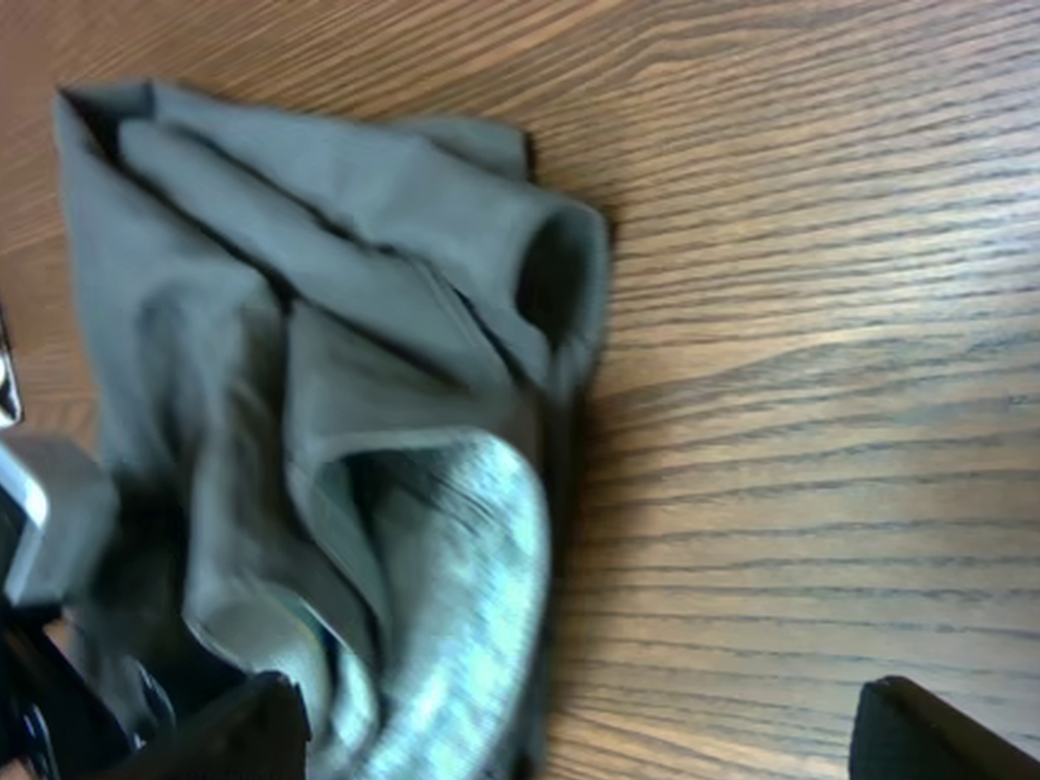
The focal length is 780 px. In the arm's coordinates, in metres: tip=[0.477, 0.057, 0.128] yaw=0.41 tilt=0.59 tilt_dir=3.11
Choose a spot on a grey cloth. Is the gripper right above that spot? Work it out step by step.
Grey cloth: pixel (340, 287)
Going straight down, the gripper lands at: (842, 481)
Offset right in the image: about -0.163 m
Offset up in the image: about 0.050 m
Image right, in the arm's axes = (cos(yaw), sin(yaw)) = (cos(0.41), sin(0.41)) = (0.917, 0.399)
Image up, in the arm's axes = (-sin(yaw), cos(yaw)) = (-0.399, 0.917)
Move = offset right * image right + offset up * image up = -0.163 * (0.917, 0.399) + 0.050 * (-0.399, 0.917) = (-0.169, -0.019) m
Goal = tip + move = (0.477, 0.057) + (-0.169, -0.019) = (0.308, 0.038) m
Distance to move = sqrt((-0.169)^2 + (-0.019)^2) = 0.170 m
Lined up (within 0.02 m)? 0.170 >= 0.02, so no
